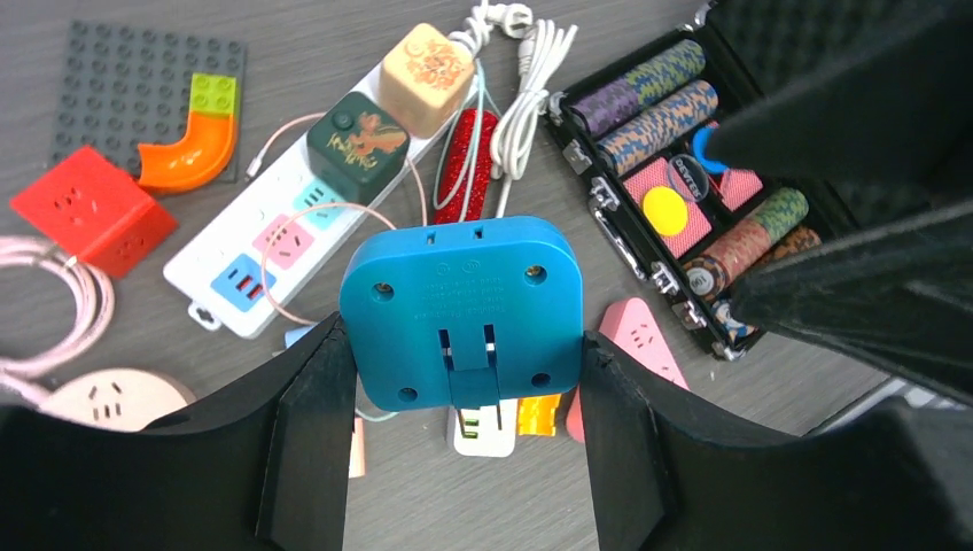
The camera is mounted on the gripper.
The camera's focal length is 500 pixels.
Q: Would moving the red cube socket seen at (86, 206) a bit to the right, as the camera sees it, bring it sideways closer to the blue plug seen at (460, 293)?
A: yes
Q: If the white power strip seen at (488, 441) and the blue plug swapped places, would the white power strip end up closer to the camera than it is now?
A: yes
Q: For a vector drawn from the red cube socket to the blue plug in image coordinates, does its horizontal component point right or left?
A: right
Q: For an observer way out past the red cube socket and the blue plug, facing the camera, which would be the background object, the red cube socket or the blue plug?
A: the blue plug
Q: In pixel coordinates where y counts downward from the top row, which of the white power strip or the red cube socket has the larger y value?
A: the white power strip
